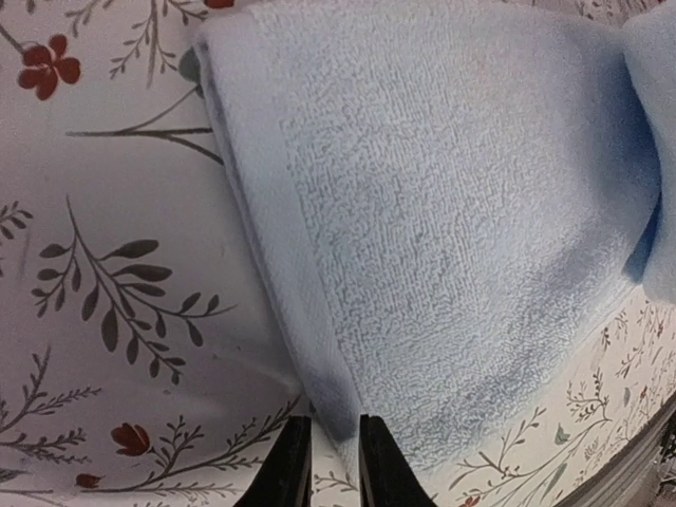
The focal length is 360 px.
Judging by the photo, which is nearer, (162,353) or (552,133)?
(162,353)

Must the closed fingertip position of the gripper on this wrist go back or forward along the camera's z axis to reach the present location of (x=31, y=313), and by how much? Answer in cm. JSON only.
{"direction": "back", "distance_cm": 2.4}

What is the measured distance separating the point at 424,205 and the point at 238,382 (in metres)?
0.075

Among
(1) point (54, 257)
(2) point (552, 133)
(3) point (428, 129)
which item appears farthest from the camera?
(2) point (552, 133)

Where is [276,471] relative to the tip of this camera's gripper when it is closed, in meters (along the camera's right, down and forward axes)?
(-0.013, -0.005, -0.028)

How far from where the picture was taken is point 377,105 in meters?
0.096

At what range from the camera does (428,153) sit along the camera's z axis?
10.5 centimetres

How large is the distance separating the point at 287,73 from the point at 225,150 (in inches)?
1.02

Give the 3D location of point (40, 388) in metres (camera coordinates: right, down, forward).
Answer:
(-0.081, 0.038, 0.071)

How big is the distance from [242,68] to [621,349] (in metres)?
0.268

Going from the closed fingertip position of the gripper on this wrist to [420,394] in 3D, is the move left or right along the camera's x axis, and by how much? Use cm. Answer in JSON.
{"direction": "right", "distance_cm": 2.9}

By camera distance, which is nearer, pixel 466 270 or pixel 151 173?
pixel 151 173

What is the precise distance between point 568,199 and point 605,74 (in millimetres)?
96

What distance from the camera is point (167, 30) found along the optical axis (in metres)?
0.075

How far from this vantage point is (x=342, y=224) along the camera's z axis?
9.7 cm

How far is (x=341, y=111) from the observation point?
9.2cm

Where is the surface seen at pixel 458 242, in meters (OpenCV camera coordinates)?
(0.041, -0.002, 0.114)

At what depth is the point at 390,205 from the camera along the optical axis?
0.101 m

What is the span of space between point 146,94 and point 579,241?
0.595 feet

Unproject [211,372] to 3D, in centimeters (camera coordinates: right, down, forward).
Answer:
(-3.3, 3.3, 9.0)

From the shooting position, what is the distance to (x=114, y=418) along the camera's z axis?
0.263 feet

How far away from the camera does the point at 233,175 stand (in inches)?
3.39

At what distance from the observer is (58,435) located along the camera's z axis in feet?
0.241

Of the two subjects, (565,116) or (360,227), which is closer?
(360,227)

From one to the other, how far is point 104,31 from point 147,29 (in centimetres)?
1.2

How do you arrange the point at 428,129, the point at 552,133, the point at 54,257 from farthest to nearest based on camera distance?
1. the point at 552,133
2. the point at 428,129
3. the point at 54,257

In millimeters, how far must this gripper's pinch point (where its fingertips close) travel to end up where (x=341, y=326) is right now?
30
